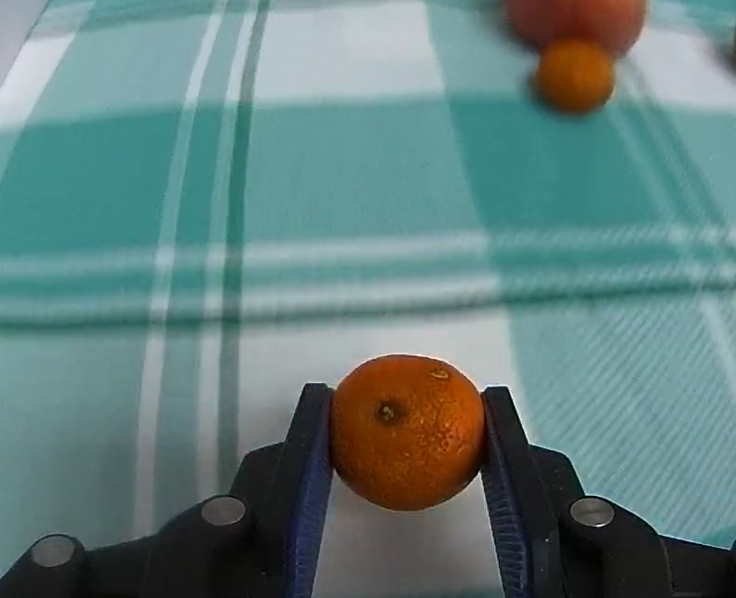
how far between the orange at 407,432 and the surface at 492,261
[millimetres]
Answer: 88
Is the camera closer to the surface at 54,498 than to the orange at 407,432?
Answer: no
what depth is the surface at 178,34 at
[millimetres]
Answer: 242
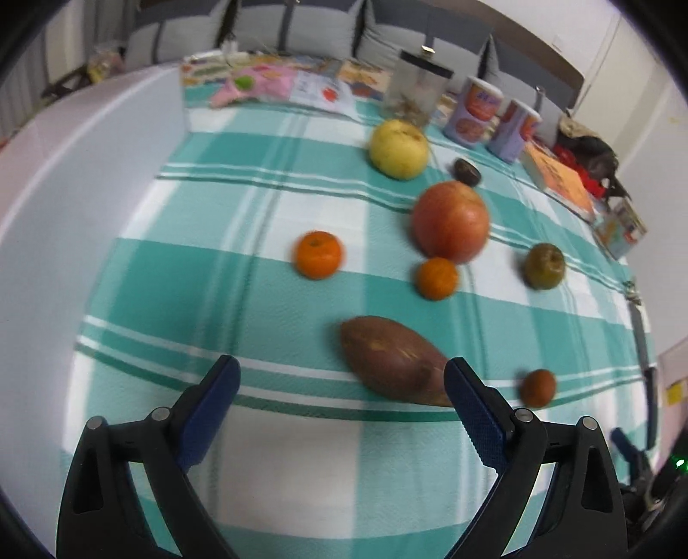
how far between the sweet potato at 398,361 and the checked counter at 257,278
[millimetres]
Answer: 106
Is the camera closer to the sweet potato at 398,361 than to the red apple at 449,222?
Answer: yes
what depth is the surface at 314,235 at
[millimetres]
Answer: 171
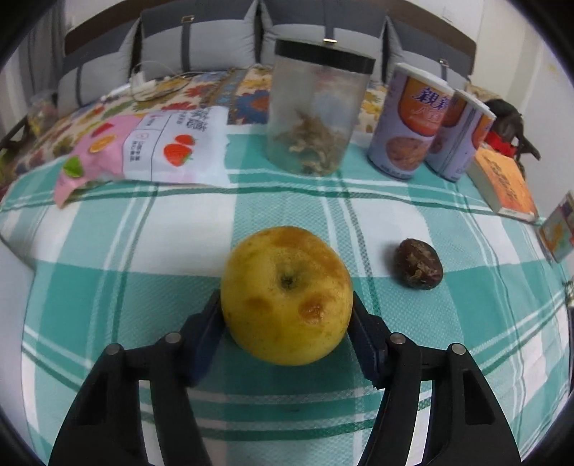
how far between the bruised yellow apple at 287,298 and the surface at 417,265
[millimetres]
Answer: 97
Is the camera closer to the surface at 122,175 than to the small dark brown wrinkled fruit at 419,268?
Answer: no
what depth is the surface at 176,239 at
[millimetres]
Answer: 150
